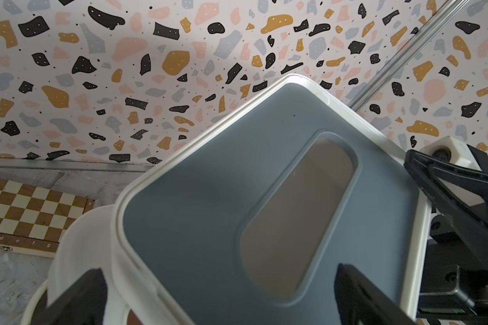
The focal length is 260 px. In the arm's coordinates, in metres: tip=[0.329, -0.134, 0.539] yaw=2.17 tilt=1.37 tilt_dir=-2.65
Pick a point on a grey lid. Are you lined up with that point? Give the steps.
Grey lid: pixel (218, 211)
Going straight down, the gripper lands at: (199, 302)
Offset right in the picture ~ 0.006 m
Offset up in the picture ~ 0.039 m
Picture right, in the arm's axes = (cos(yaw), sin(yaw)) = (cos(2.17), sin(2.17)) = (-0.564, 0.826)
Picture up, in the arm's axes = (-sin(yaw), cos(yaw)) = (-0.826, -0.564)
Move = offset right * picture right + offset up * picture up = 0.006 * (-0.564, 0.826) + 0.039 * (-0.826, -0.564) = (-0.036, -0.017) m
Target = tip + move = (0.329, -0.134) + (-0.036, -0.017) = (0.293, -0.151) m
Length of the move = sqrt((-0.036)**2 + (-0.017)**2) = 0.040 m
Lined up (within 0.02 m)? 0.040 >= 0.02, so no
